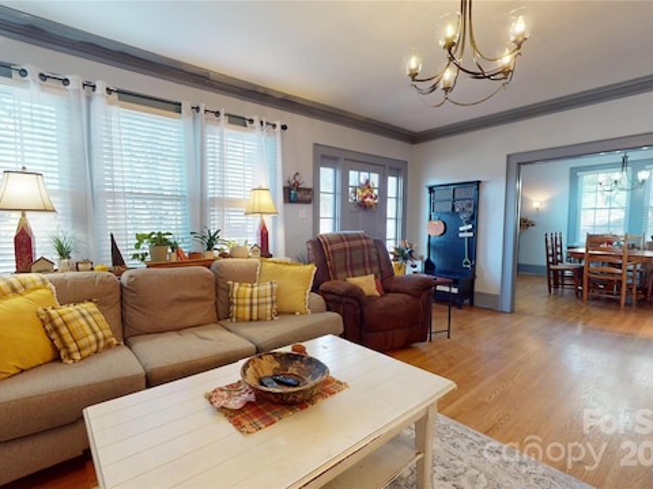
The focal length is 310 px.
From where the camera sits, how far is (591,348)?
3299 mm

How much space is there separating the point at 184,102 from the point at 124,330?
203cm

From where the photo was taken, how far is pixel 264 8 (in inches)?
80.3

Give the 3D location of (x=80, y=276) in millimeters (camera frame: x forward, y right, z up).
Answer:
(1825, -1593, -207)

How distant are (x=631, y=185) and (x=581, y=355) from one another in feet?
17.5

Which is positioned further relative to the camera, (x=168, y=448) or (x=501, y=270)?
(x=501, y=270)

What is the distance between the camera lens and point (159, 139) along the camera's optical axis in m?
2.62

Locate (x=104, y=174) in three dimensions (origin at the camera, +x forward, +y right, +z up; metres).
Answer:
(2.28, -1.79, 0.56)

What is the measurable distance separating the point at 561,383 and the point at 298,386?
7.52 feet

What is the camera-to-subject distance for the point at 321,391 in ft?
4.37

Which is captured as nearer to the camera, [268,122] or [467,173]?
[268,122]

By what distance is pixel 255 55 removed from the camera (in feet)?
8.58

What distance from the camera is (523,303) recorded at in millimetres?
5073

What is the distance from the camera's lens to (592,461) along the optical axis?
177 cm

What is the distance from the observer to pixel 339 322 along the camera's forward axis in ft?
8.20

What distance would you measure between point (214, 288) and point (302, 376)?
128 centimetres

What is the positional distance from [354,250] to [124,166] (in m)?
2.29

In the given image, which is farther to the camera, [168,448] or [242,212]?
[242,212]

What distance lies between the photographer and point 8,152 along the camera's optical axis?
191 cm

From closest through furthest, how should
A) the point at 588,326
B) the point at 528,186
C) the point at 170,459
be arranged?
the point at 170,459 → the point at 588,326 → the point at 528,186

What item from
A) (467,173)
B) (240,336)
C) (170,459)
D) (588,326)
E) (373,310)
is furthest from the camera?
(467,173)

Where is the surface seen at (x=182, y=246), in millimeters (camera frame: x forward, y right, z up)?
(2818, -1384, -20)

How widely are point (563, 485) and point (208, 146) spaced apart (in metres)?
3.31
